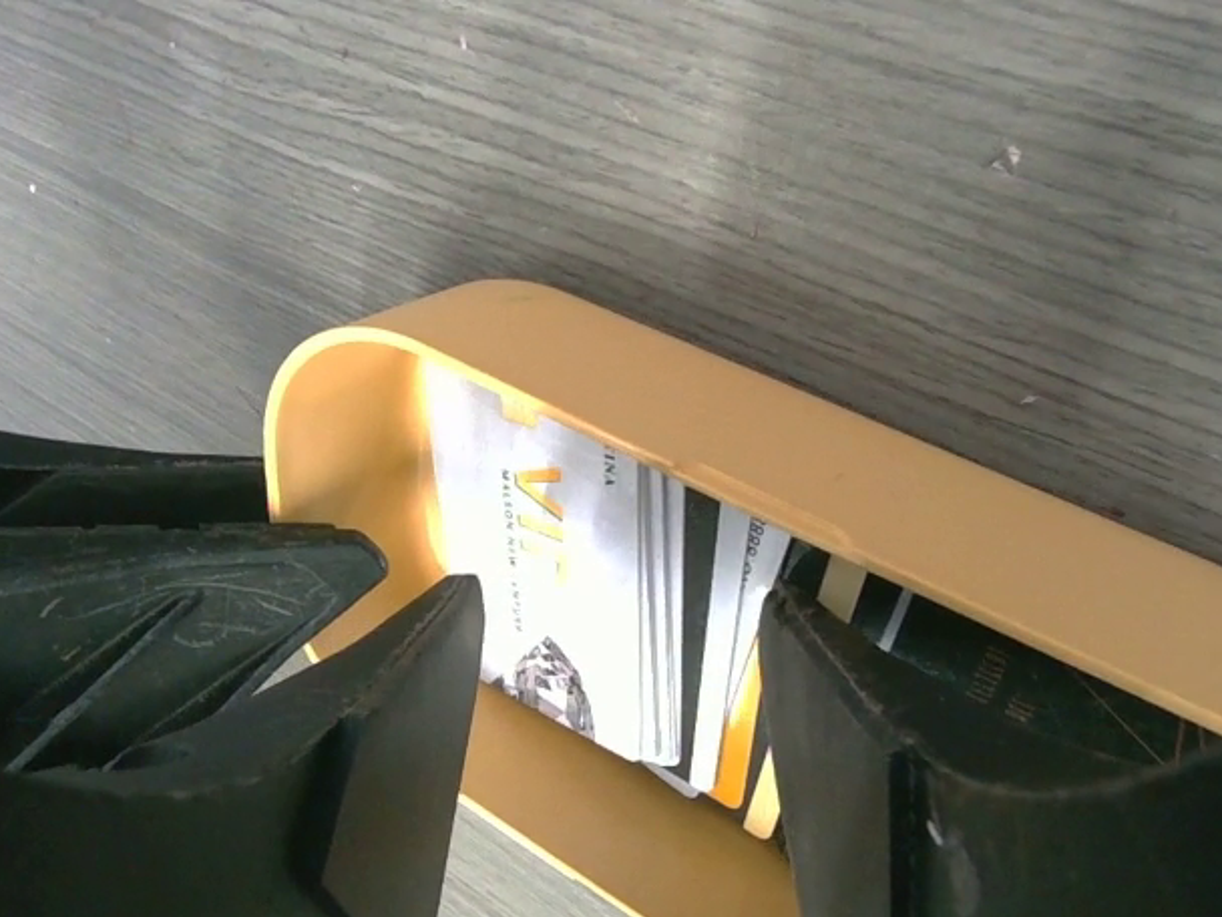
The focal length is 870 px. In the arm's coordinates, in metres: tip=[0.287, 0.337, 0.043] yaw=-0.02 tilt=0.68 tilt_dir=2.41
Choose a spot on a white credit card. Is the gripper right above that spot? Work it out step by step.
White credit card: pixel (539, 493)
Where the gripper would land: (651, 566)
Gap right in the image ~ -0.025 m
Gap up in the image ~ 0.008 m
Image right, in the arm's axes = (cos(yaw), sin(yaw)) = (cos(-0.02), sin(-0.02)) = (1.000, -0.020)
Image up, in the arm's axes = (-sin(yaw), cos(yaw)) = (0.020, 1.000)
Move = gap right * image right + gap up * image up = -0.025 * (1.000, -0.020) + 0.008 * (0.020, 1.000) = (-0.025, 0.009) m
Goal = tip + move = (0.287, 0.337) + (-0.025, 0.009) = (0.262, 0.346) m
Length of the move = sqrt((-0.025)**2 + 0.009**2) = 0.027 m
Lined up (within 0.02 m)? 0.027 >= 0.02, so no
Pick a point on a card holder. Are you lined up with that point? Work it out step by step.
Card holder: pixel (1184, 638)
Where the gripper would land: (651, 566)
Gap right in the image ~ 0.081 m
Gap up in the image ~ 0.020 m, after correcting for the viewing angle (in raw pixels, the point is below the landing spot)
Image right, in the arm's axes = (cos(yaw), sin(yaw)) = (cos(-0.02), sin(-0.02)) = (1.000, -0.020)
Image up, in the arm's axes = (-sin(yaw), cos(yaw)) = (0.020, 1.000)
Move = gap right * image right + gap up * image up = 0.081 * (1.000, -0.020) + 0.020 * (0.020, 1.000) = (0.081, 0.018) m
Goal = tip + move = (0.287, 0.337) + (0.081, 0.018) = (0.368, 0.355) m
Length of the move = sqrt(0.081**2 + 0.018**2) = 0.083 m
Lined up (within 0.02 m)? 0.083 >= 0.02, so no
